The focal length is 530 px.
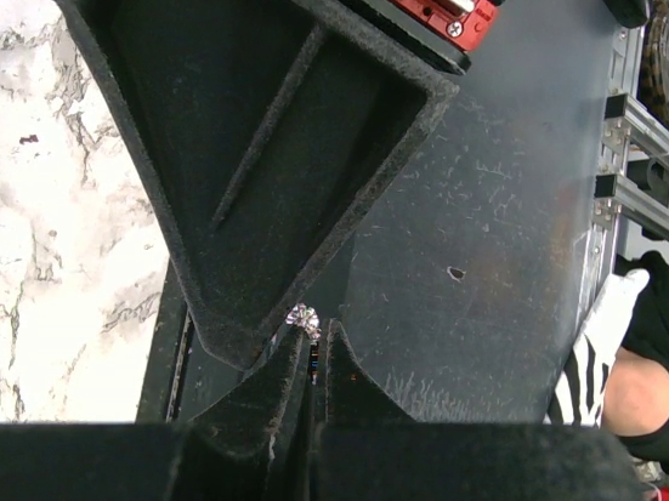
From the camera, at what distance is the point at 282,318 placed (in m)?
0.118

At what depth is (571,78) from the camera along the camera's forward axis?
647mm

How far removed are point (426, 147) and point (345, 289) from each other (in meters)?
0.162

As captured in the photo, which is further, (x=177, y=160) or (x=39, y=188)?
(x=39, y=188)

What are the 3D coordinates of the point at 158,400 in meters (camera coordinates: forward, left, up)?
(0.345, 0.116, -0.099)

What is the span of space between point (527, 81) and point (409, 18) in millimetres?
573

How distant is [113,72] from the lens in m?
0.095

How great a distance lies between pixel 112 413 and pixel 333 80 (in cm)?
30.1

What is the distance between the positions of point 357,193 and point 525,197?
543 mm

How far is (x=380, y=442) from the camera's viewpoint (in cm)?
3.3

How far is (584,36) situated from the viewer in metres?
0.666

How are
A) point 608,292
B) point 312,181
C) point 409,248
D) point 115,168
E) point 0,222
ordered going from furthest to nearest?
point 608,292
point 409,248
point 115,168
point 0,222
point 312,181

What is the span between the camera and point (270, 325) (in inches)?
4.68

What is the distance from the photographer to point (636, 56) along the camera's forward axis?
0.755 m

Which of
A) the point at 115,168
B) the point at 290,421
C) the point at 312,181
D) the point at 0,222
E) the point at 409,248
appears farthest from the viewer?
the point at 409,248

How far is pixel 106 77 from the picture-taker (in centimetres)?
9.5

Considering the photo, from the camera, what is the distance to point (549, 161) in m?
0.623

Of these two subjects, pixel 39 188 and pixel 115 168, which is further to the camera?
pixel 115 168

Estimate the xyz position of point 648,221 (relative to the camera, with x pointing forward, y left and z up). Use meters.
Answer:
(0.773, -0.470, 0.043)

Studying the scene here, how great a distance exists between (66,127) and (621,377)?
71.2 centimetres

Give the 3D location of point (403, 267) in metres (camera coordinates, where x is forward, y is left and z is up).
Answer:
(0.476, -0.063, -0.016)

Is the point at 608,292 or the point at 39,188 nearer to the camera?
the point at 39,188

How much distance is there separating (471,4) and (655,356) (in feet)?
2.731
